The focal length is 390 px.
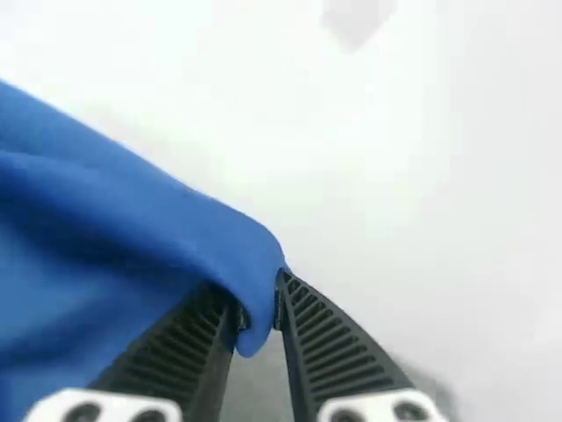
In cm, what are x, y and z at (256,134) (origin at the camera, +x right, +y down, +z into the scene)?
(-3.8, -9.0, 46.1)

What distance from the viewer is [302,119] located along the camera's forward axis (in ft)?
1.51

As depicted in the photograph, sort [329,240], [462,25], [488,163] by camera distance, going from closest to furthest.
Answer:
1. [462,25]
2. [488,163]
3. [329,240]

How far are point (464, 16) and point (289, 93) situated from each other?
0.19m

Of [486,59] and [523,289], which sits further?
[523,289]

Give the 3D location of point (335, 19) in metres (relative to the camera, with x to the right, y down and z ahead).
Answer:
(0.047, -0.197, 0.408)

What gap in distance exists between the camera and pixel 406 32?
1.345ft

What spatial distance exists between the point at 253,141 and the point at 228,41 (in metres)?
0.11

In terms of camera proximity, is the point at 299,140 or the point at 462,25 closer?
the point at 462,25

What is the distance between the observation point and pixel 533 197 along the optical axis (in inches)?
18.58

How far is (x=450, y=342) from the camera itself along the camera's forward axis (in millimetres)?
603

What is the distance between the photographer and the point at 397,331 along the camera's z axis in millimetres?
598

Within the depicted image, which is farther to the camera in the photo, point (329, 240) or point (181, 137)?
point (329, 240)

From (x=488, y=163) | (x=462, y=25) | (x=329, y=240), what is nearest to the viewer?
(x=462, y=25)

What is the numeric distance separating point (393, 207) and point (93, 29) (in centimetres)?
38.7

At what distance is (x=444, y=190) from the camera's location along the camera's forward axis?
484 mm

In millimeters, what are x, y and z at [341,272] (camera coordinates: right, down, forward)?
(72, 85, 549)

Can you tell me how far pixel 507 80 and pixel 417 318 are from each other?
341 mm

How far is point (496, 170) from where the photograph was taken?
46.3 centimetres

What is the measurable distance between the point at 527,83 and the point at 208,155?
0.36m

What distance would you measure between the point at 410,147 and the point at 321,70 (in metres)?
0.14

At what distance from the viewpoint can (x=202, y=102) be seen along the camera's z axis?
447mm

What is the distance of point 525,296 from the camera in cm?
54.5
